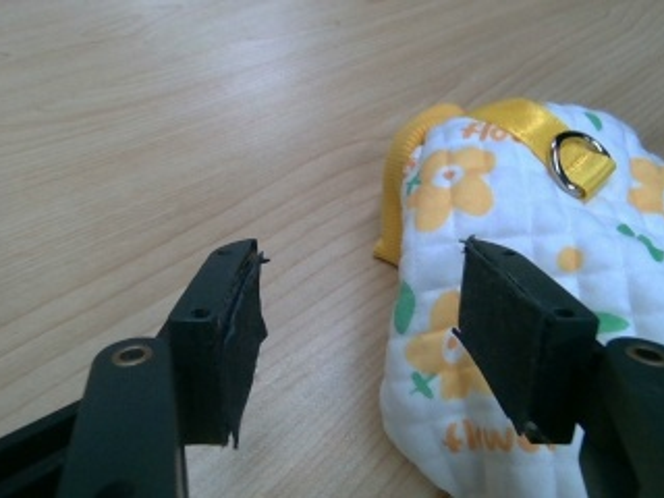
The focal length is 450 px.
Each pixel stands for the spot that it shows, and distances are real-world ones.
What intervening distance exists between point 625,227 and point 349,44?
0.193 m

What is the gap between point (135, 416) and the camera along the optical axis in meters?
0.054

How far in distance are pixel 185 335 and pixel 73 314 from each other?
11.1cm

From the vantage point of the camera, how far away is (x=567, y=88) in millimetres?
264

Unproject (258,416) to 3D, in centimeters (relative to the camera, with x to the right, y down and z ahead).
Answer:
(-2.4, 5.4, 14.4)

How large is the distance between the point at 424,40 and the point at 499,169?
17.8cm

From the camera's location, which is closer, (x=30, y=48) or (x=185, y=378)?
(x=185, y=378)

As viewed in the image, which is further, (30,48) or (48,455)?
(30,48)

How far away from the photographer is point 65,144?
197mm

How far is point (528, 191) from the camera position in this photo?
0.128 metres

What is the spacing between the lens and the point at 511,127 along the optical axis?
0.141 m

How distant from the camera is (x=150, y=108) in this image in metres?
0.216

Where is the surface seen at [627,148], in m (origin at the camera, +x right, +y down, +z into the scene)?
(0.097, -0.033, 0.151)

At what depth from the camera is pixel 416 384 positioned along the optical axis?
0.395 feet

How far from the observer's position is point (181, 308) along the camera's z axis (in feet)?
0.236

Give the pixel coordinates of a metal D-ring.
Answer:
(579, 164)

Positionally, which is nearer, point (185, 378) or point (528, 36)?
point (185, 378)

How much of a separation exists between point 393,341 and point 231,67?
0.601 feet
